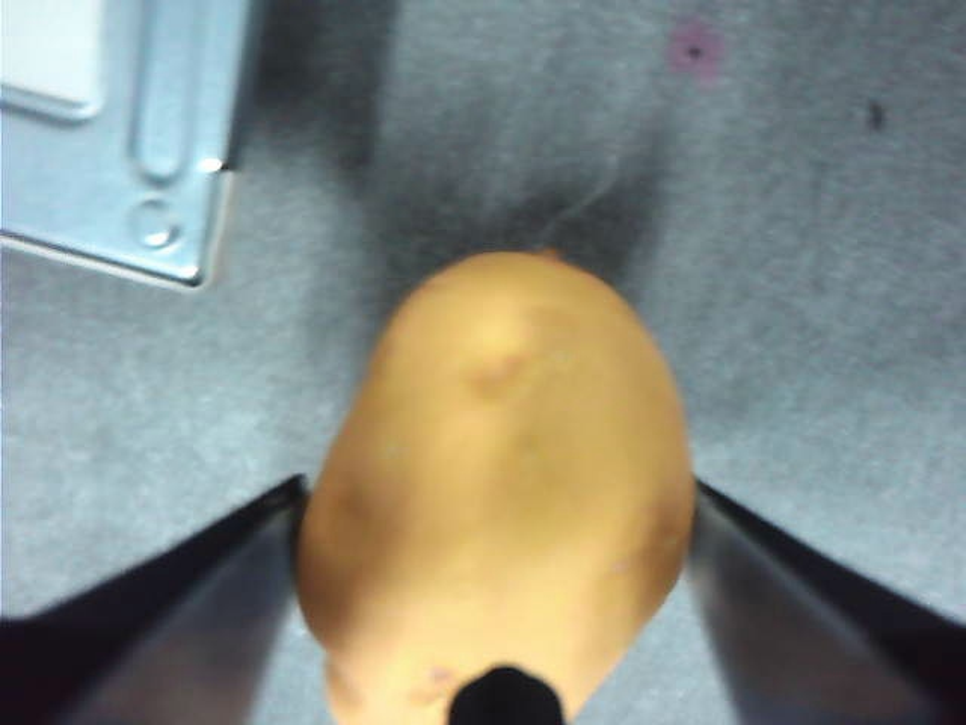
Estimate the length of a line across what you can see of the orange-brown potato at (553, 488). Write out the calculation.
Actual size ≈ 6.3 cm
Endpoints: (314, 488), (695, 488)
Apparent size = 695 - 314 = 381 px
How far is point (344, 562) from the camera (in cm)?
10.4
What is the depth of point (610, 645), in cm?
10.5
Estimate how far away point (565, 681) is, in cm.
10.3
